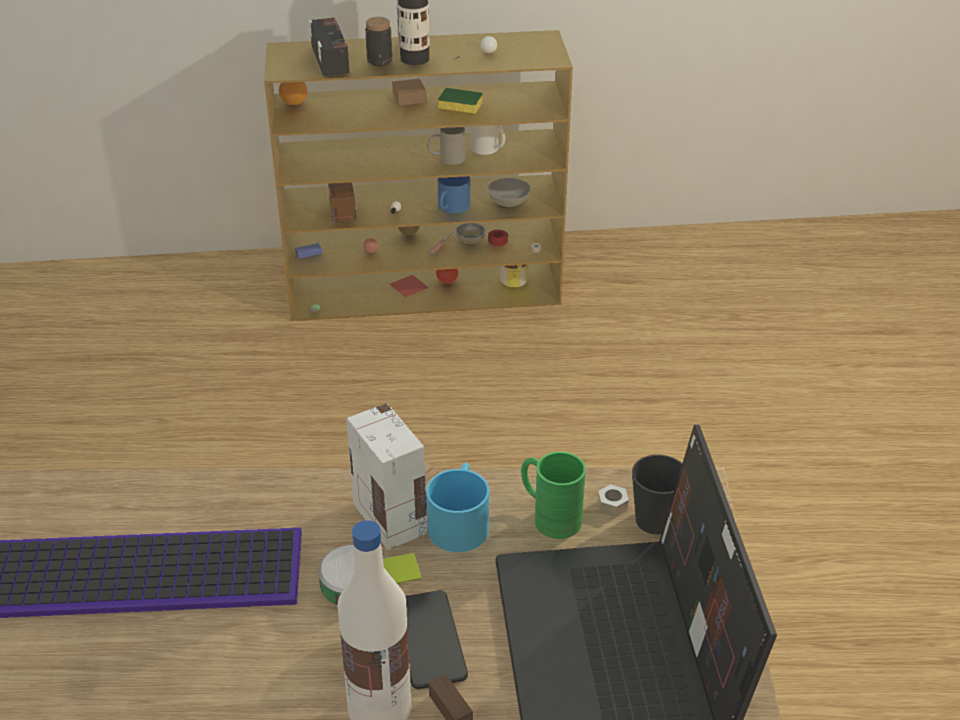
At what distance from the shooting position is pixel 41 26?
3.500 metres

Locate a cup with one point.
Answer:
(650, 481)

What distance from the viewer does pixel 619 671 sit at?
1.580 metres

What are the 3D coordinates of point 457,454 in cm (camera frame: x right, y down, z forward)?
(-5.7, 23.8, 325.9)

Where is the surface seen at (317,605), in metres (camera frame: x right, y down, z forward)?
(-0.211, 0.319, 1.680)

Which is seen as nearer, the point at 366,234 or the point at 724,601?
the point at 724,601

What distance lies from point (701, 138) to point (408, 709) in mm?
2735

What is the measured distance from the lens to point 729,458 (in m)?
3.247

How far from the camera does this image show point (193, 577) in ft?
5.561

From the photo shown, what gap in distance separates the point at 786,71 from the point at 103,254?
6.988 feet

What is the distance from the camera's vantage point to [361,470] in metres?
1.743

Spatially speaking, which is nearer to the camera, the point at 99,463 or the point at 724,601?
the point at 724,601

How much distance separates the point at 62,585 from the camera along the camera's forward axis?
168.4 cm

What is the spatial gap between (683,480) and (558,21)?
7.464ft

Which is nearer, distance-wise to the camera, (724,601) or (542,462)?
(724,601)

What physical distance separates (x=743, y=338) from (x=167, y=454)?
1605mm

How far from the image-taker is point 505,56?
11.018 feet

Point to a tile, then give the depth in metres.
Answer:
(402,568), 1.726 metres

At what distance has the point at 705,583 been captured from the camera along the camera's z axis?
1566 mm
